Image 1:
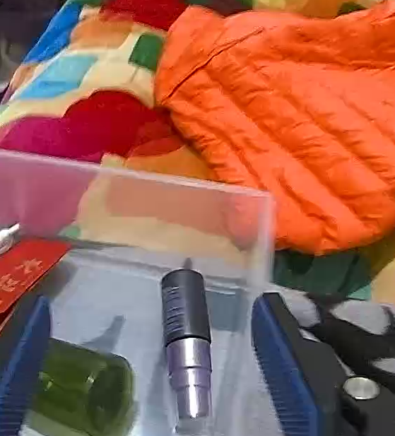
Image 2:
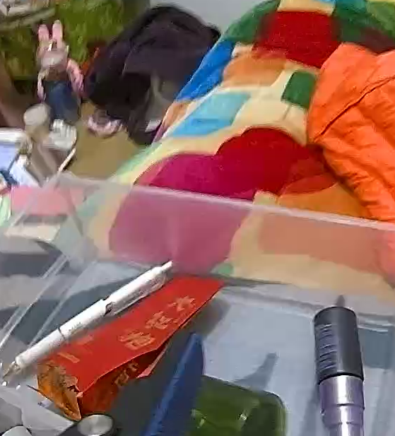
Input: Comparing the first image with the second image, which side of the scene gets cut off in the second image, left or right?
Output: right
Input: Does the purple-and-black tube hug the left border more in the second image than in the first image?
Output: no
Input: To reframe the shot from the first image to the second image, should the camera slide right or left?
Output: left
